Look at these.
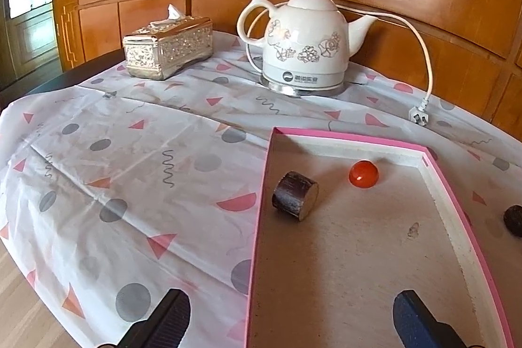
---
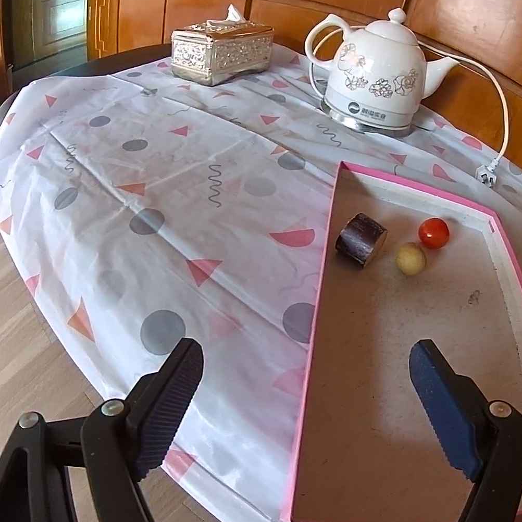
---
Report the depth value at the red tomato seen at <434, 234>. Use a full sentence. The distance between the lens and the red tomato seen at <434, 234> is 10.5 inches.
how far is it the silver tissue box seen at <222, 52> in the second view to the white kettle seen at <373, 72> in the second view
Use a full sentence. Measured in 3D, the distance from the silver tissue box seen at <222, 52> in the second view to the white kettle seen at <373, 72> in the second view is 9.9 inches.
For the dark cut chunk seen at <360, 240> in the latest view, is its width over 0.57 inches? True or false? True.
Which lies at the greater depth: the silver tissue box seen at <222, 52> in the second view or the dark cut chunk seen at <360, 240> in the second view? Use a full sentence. For the silver tissue box seen at <222, 52> in the second view versus the dark cut chunk seen at <360, 240> in the second view, the deeper object is the silver tissue box.
